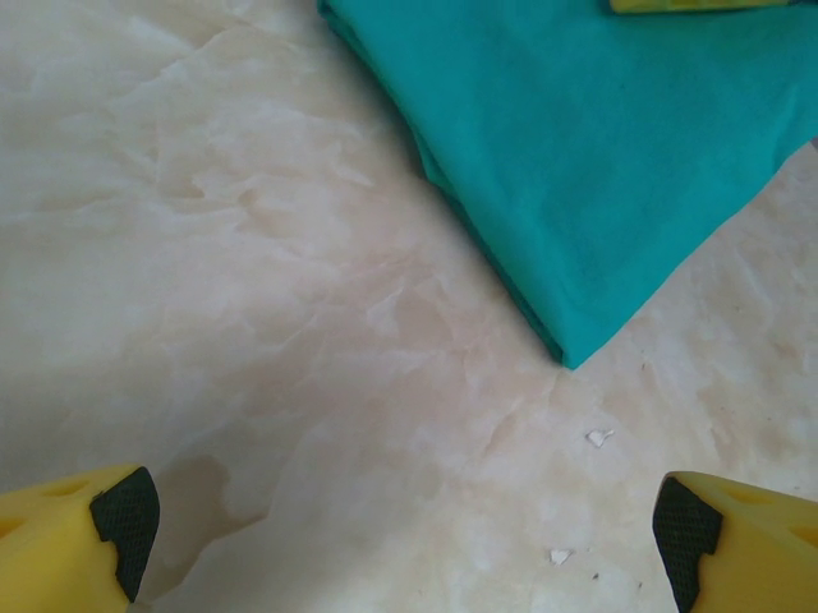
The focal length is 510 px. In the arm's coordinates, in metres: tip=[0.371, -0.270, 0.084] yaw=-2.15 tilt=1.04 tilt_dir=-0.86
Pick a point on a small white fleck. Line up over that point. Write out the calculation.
Small white fleck: at (597, 437)
Spot straight below the gripper: (306, 530)
Offset right in the image ≈ 0.118 m
Offset up in the image ≈ 0.041 m
Image right, in the arm's axes = (cos(yaw), sin(yaw)) = (cos(-2.15), sin(-2.15)) = (-0.547, -0.837)
Image up, in the arm's axes = (-sin(yaw), cos(yaw)) = (0.837, -0.547)
Move = offset right × image right + offset up × image up = 0.118 × (-0.547, -0.837) + 0.041 × (0.837, -0.547) = (-0.030, -0.121) m
Goal = tip + move = (0.371, -0.270) + (-0.030, -0.121) = (0.341, -0.391) m
Length of the move = √((-0.030)² + (-0.121)²) = 0.125 m
Lined up before the move (within 0.02 m)? 0.125 ≥ 0.02, so no
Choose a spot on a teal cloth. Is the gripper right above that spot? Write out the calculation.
Teal cloth: at (592, 139)
Spot straight below the gripper: (306, 530)
Offset right in the image ≈ 0.088 m
Offset up in the image ≈ 0.146 m
Image right, in the arm's axes = (cos(yaw), sin(yaw)) = (cos(-2.15), sin(-2.15)) = (-0.547, -0.837)
Image up, in the arm's axes = (-sin(yaw), cos(yaw)) = (0.837, -0.547)
Move = offset right × image right + offset up × image up = 0.088 × (-0.547, -0.837) + 0.146 × (0.837, -0.547) = (0.074, -0.154) m
Goal = tip + move = (0.371, -0.270) + (0.074, -0.154) = (0.445, -0.424) m
Length of the move = √(0.074² + (-0.154)²) = 0.171 m
Lined up (within 0.02 m)? 0.171 ≥ 0.02, so no
